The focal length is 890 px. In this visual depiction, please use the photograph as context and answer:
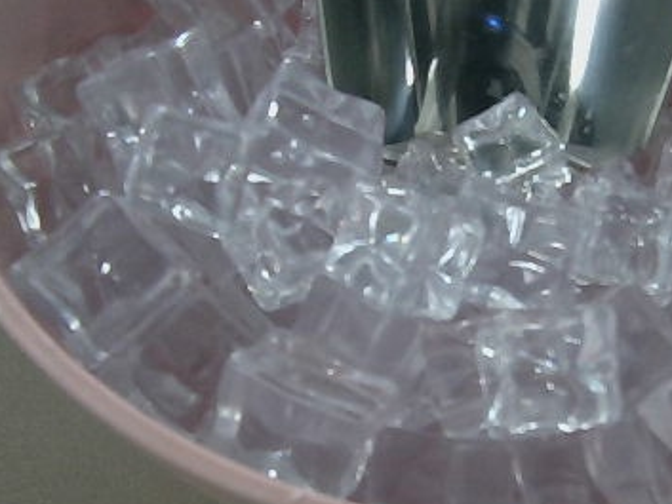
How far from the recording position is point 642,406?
0.158m

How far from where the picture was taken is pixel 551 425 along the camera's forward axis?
0.158 metres

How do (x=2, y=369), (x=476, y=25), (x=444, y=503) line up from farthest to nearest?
(x=2, y=369), (x=476, y=25), (x=444, y=503)

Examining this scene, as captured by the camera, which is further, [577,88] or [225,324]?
[577,88]

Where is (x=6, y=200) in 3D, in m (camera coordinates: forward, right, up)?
(0.163, -0.058, 0.009)

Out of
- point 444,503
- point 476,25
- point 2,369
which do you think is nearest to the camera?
point 444,503

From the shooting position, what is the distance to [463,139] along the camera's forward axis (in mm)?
198

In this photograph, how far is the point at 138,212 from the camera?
0.173 metres

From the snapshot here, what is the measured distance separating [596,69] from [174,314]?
0.102 metres

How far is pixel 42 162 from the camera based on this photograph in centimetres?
17.3

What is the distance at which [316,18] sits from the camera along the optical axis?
0.210m

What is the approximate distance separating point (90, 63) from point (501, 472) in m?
0.119

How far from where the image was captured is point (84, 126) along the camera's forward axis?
0.183 meters

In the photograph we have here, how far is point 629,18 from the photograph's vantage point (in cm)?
18.1

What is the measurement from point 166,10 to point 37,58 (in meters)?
0.035

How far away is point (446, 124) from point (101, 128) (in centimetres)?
7.3

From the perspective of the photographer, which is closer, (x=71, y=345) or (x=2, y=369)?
(x=71, y=345)

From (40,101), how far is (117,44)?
0.028 meters

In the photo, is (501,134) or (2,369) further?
(2,369)

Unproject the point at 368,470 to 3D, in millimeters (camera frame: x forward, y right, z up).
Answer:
(149, 5, -37)

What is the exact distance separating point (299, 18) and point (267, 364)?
0.098 metres

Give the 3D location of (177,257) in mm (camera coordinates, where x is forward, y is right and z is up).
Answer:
(170, -29, -1)

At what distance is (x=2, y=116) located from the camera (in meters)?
0.172
